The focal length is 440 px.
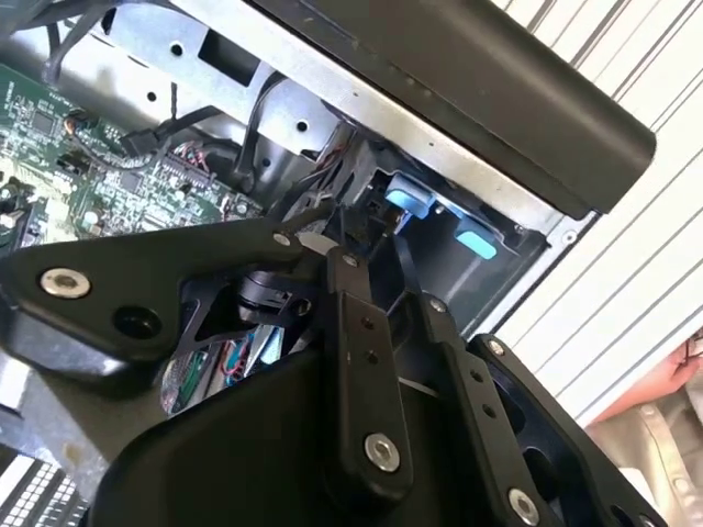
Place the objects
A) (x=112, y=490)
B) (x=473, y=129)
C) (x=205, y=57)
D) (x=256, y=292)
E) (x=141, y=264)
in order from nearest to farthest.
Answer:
(x=112, y=490) → (x=141, y=264) → (x=256, y=292) → (x=473, y=129) → (x=205, y=57)

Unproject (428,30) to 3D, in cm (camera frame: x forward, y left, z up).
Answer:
(12.2, -2.2, 6.6)

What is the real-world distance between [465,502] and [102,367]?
5.9 centimetres

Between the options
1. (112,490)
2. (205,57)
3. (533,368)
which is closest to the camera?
(112,490)

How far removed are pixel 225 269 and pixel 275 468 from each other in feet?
0.14

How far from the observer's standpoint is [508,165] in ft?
0.46

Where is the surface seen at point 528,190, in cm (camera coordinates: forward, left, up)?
(14.5, -6.0, 2.4)

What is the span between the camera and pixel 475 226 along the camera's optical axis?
163mm

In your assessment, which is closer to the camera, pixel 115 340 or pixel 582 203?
pixel 115 340

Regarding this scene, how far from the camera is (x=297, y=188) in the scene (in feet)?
0.71

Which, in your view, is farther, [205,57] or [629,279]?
[629,279]

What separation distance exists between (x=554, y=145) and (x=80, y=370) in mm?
138

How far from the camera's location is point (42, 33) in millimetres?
257

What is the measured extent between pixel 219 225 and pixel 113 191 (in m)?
0.23

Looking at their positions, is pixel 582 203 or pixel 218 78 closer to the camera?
pixel 582 203

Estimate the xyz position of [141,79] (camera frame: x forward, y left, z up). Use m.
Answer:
(0.271, 0.132, 0.115)

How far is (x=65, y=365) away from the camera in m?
0.06

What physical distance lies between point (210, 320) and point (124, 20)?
151 mm

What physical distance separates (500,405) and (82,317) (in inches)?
2.99

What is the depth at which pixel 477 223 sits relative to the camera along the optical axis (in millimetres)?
165

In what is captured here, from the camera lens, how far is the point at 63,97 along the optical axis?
26.5 cm

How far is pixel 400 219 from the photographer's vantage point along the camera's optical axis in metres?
0.17

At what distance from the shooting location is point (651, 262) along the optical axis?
0.35m
